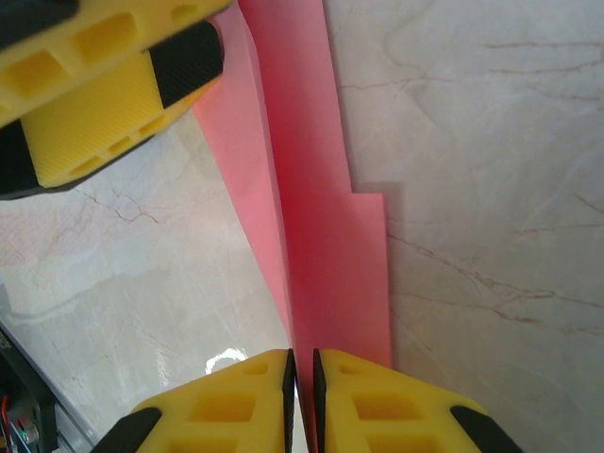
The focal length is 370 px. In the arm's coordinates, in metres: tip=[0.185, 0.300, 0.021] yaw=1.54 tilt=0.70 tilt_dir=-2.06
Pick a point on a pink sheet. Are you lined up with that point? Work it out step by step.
Pink sheet: pixel (315, 233)
Where the gripper would land, going straight down: (325, 351)
Error right in the picture ≈ -0.002 m
Error up in the picture ≈ 0.032 m
Picture right, in the arm's axes = (cos(yaw), sin(yaw)) = (cos(1.54), sin(1.54)) = (0.031, 1.000)
Picture up, in the arm's axes = (-sin(yaw), cos(yaw)) = (-1.000, 0.031)
Move = error right × picture right + error up × picture up = -0.002 × (0.031, 1.000) + 0.032 × (-1.000, 0.031) = (-0.032, -0.001) m
New position = tip + move = (0.185, 0.300) + (-0.032, -0.001) = (0.153, 0.299) m
Length of the move = √((-0.032)² + (-0.001)²) = 0.032 m
Lined up (within 0.02 m)? 0.032 ≥ 0.02, so no
